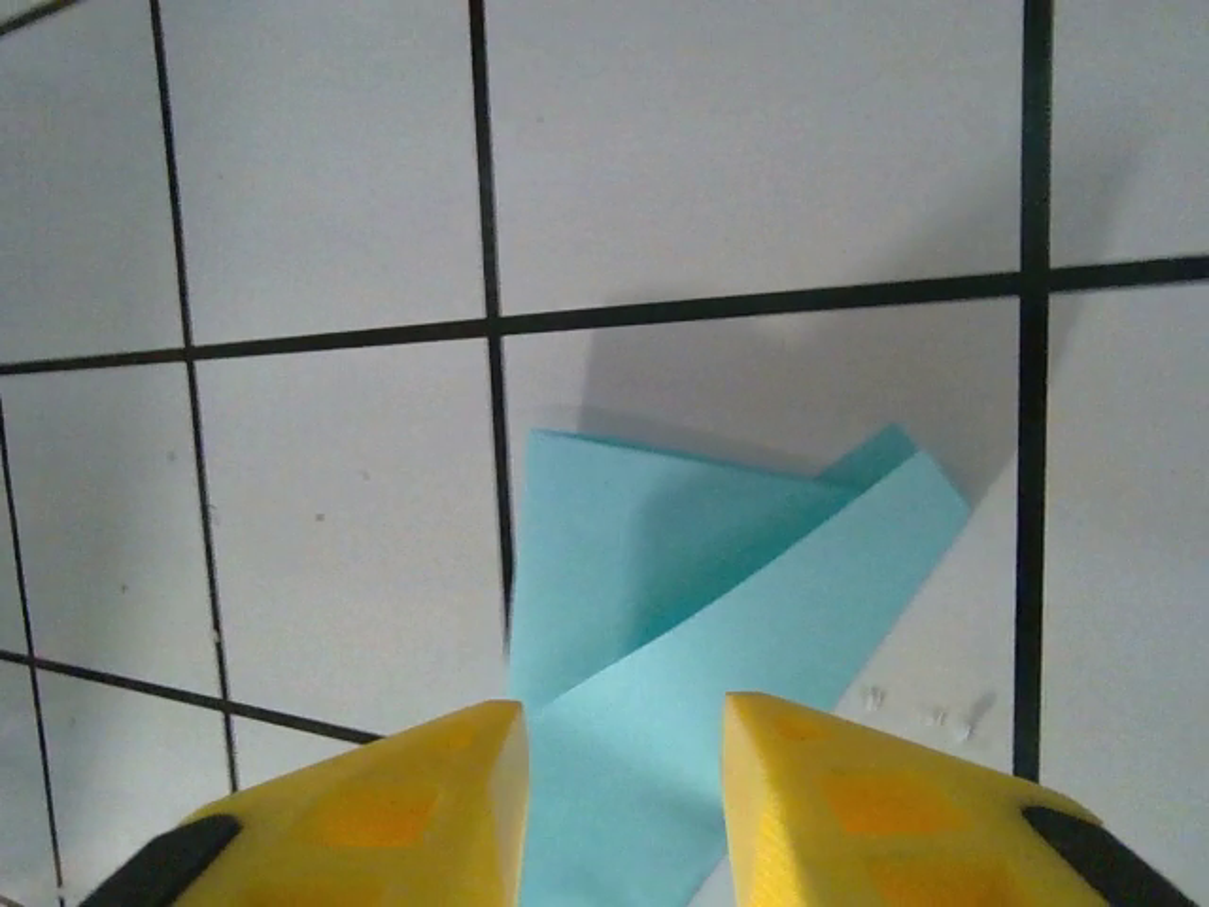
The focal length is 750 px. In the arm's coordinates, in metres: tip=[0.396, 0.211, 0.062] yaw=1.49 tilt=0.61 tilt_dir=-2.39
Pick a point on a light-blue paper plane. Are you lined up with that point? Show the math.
Light-blue paper plane: at (682, 581)
Where the gripper would land if lowered straight down: (740, 630)
Gap right in the image ≈ -0.013 m
Gap up in the image ≈ 0.008 m
Image right, in the arm's axes = (cos(yaw), sin(yaw)) = (cos(1.49), sin(1.49)) = (0.081, 0.997)
Image up, in the arm's axes = (-sin(yaw), cos(yaw)) = (-0.997, 0.081)
Move = gap right × image right + gap up × image up = -0.013 × (0.081, 0.997) + 0.008 × (-0.997, 0.081) = (-0.009, -0.012) m
Goal = tip + move = (0.396, 0.211) + (-0.009, -0.012) = (0.387, 0.199) m
Distance to move = √((-0.009)² + (-0.012)²) = 0.015 m
Lined up (within 0.02 m)? 0.015 < 0.02, so yes
